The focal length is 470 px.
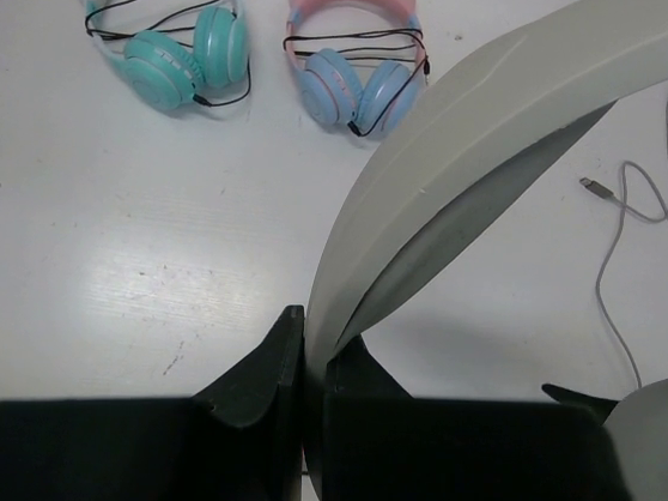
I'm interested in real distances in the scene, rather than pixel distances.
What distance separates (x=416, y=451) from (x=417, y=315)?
563 millimetres

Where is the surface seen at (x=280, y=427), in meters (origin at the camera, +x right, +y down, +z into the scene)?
(-0.008, 0.027, 0.070)

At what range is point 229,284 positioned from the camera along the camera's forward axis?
1.792 ft

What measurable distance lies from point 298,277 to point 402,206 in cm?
48.6

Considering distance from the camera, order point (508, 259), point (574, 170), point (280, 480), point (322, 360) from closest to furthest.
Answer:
point (280, 480)
point (322, 360)
point (508, 259)
point (574, 170)

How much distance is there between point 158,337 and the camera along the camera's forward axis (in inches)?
20.52

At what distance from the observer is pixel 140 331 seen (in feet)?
1.703

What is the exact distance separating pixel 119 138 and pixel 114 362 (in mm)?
257

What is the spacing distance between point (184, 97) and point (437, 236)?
51.1 cm

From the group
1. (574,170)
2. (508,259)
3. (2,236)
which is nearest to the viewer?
(2,236)

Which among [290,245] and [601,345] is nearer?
[290,245]

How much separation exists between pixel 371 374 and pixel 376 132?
532 mm

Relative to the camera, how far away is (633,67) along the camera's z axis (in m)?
0.067

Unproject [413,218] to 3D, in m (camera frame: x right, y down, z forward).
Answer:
(0.014, -0.005, 0.081)

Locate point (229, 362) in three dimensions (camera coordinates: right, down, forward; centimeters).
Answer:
(-11.9, 12.7, 53.0)

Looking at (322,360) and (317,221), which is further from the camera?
(317,221)

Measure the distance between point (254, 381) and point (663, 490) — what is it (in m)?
0.141

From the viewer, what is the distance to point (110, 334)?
513 millimetres

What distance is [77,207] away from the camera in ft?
1.741

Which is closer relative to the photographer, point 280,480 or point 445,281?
point 280,480

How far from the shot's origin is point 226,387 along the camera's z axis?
0.272 feet

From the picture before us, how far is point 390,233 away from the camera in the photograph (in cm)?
8.3

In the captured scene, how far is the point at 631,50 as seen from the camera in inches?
2.60
